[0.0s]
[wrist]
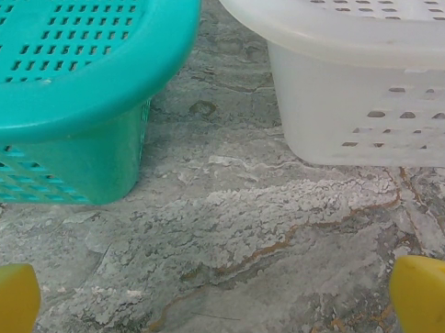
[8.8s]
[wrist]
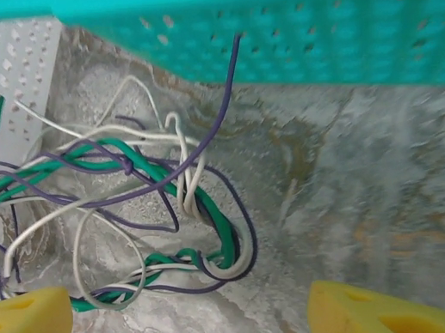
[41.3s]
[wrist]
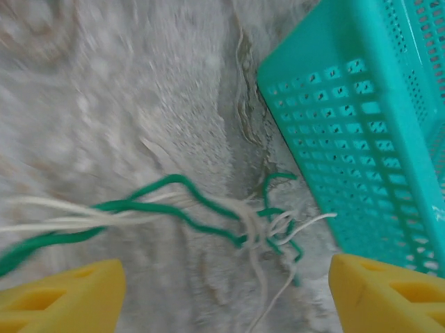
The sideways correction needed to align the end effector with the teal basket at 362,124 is 6.8 centimeters right.
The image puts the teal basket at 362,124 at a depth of 13.4 centimeters.
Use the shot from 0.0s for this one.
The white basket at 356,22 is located 7.0 centimeters from the end effector's fingertips.
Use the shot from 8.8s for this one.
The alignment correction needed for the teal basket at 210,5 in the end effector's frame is 0.4 centimeters right and 7.4 centimeters up.
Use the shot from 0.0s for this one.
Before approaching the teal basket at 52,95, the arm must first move 3.0 centimeters left and 5.2 centimeters up.
